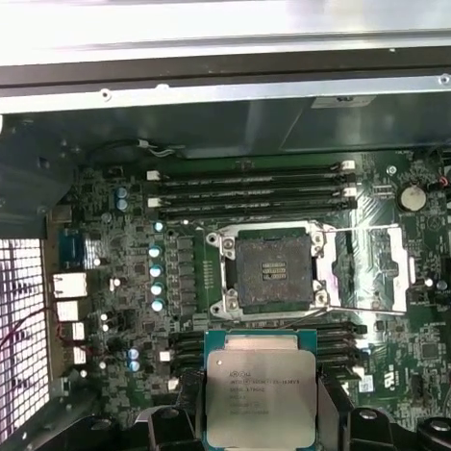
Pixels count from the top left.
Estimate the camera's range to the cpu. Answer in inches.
5.8in
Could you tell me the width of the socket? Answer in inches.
3.4in
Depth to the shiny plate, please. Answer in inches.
11.9in
